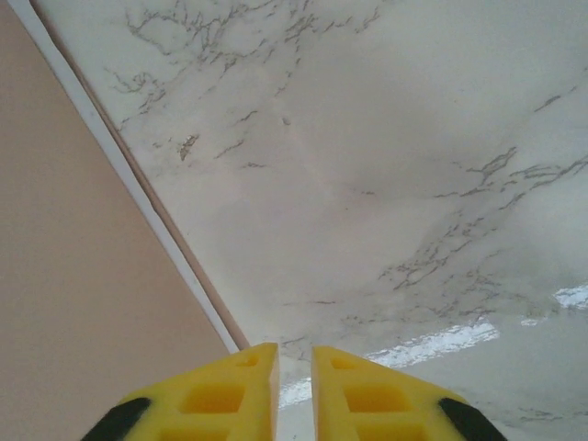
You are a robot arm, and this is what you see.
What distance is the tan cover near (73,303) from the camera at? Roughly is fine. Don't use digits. twenty-one centimetres
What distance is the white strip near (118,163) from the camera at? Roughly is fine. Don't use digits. eighteen centimetres
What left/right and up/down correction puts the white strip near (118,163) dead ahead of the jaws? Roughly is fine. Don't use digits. nine centimetres left and two centimetres up
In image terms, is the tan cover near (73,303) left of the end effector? yep
